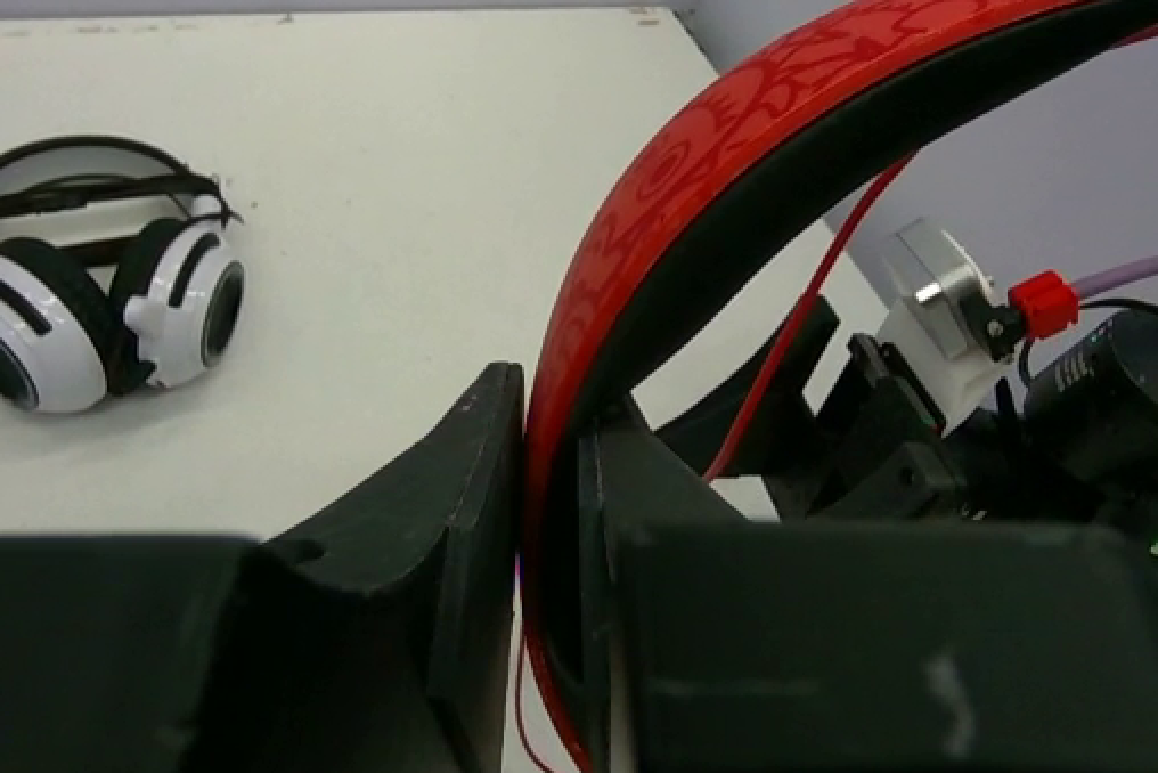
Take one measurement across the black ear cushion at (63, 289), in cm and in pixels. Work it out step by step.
Real size ≈ 7.7 cm
Edge pixels: (17, 238), (115, 346)
Size in pixels = √((115 - 17)² + (346 - 238)²) = 146 px
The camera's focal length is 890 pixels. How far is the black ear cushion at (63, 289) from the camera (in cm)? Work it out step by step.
Depth = focal length × real size / size in pixels = 890 × 7.7 / 146 = 46.9 cm
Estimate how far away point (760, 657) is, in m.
0.031
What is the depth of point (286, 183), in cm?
67.2
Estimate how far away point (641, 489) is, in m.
0.090
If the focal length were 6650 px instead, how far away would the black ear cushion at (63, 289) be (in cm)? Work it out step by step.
Depth = focal length × real size / size in pixels = 6650 × 7.7 / 146 = 350.7 cm
